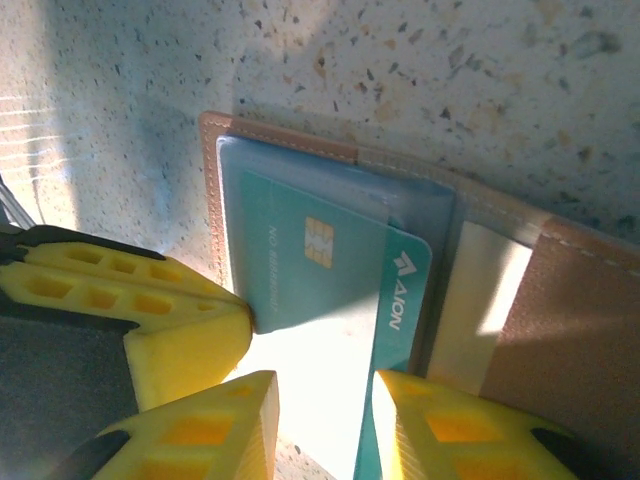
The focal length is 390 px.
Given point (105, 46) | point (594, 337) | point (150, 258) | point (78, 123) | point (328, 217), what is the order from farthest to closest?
1. point (78, 123)
2. point (105, 46)
3. point (150, 258)
4. point (328, 217)
5. point (594, 337)

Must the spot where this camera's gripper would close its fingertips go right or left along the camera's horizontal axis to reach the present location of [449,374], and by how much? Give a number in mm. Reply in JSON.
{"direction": "right", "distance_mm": 26}

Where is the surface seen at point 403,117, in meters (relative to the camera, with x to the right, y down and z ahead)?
(0.017, -0.026, 0.080)

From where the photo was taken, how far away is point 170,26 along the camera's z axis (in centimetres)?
12.5

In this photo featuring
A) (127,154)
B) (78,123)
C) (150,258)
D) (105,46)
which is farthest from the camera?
(78,123)

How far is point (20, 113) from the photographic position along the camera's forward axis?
0.985 ft

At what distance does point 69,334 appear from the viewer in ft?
0.269

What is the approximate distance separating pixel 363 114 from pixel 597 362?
0.063 metres

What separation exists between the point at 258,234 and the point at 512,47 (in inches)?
2.80

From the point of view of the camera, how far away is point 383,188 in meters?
0.076

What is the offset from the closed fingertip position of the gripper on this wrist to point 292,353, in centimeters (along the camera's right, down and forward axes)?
(-1.0, -0.3, 2.0)

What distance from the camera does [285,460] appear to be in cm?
17.8

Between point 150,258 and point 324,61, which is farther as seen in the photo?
point 150,258

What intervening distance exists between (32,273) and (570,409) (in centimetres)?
11.8

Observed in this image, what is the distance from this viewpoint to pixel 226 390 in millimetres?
79

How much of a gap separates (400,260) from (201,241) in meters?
0.107

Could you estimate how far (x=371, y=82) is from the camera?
82 mm

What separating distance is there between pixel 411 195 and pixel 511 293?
0.025 meters

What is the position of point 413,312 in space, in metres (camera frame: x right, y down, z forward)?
(0.018, 0.014, 0.079)

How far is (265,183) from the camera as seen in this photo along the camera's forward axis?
0.097 metres

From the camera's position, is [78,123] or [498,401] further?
[78,123]

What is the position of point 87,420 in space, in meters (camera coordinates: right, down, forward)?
(-0.054, 0.041, 0.089)

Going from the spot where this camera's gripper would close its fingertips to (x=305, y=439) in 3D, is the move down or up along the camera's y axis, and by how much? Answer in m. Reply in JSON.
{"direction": "down", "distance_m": 0.031}

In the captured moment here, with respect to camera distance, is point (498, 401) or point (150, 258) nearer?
point (498, 401)

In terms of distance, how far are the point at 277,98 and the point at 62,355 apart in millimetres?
79

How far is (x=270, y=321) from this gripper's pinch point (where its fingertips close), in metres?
0.030

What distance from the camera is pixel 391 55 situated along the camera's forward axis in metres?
0.077
